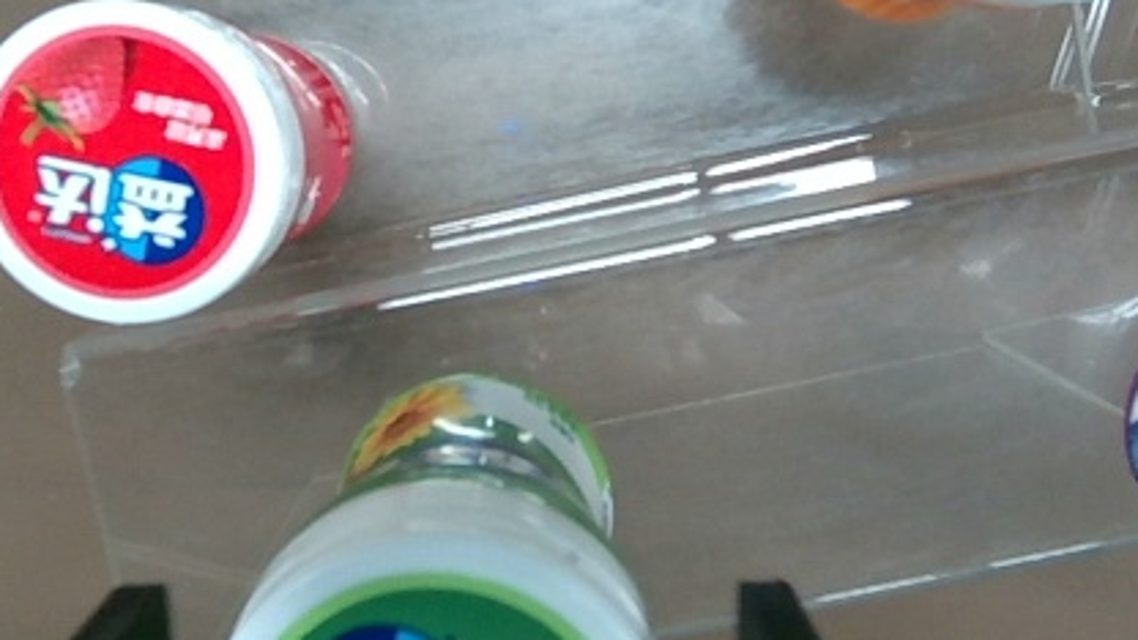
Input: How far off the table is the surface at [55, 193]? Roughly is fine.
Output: ~171 millimeters
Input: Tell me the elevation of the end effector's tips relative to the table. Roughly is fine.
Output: ~195 millimeters
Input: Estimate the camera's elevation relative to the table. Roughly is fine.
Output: ~344 millimeters
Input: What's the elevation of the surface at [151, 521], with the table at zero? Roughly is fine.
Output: ~149 millimeters
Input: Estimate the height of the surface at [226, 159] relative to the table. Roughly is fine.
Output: ~171 millimeters
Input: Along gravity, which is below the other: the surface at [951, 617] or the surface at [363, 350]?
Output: the surface at [951, 617]
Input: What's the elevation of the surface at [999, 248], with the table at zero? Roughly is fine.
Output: ~145 millimeters
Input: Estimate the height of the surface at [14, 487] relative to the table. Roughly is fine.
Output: ~0 millimeters
